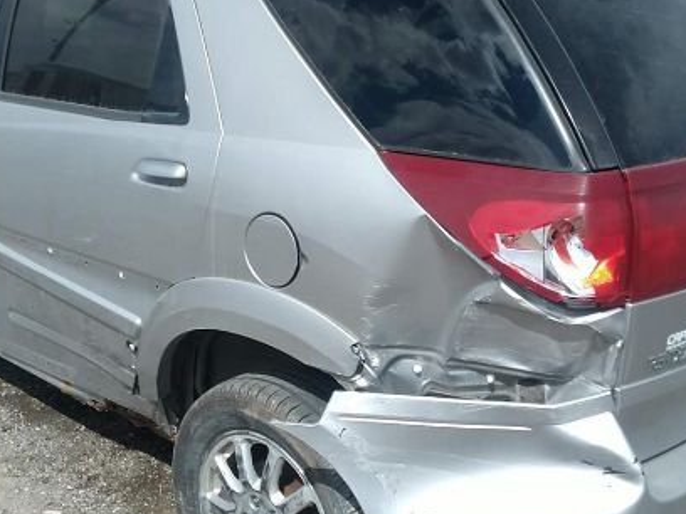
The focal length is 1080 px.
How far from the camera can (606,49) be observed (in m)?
2.42

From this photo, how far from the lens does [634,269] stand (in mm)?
2242

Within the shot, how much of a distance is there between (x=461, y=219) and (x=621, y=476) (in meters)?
0.64

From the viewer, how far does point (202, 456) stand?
2958mm

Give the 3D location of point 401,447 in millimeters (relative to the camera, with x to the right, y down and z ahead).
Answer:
(128, 421, 2391)

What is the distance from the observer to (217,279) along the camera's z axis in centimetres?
274

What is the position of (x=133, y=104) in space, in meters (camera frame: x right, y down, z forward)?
(-0.59, -0.43, 3.06)

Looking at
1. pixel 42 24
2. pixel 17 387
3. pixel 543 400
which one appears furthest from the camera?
pixel 17 387

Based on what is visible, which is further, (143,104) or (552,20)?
(143,104)

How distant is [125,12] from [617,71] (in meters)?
1.50

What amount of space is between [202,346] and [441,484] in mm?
923

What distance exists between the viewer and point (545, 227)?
7.31 ft

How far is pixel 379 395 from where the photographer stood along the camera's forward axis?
7.93 ft

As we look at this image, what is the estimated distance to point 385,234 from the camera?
235cm

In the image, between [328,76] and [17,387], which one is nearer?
[328,76]

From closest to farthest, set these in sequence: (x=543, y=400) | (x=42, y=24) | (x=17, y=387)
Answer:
(x=543, y=400) < (x=42, y=24) < (x=17, y=387)

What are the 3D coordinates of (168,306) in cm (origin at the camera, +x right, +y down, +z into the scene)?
(-47, 13, 291)

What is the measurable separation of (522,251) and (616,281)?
0.66 feet

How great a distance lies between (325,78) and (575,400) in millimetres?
949

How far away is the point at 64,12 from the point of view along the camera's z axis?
3.41m

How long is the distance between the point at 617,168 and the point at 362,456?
0.84 m

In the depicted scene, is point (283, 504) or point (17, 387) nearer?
point (283, 504)

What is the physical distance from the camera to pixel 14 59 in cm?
354
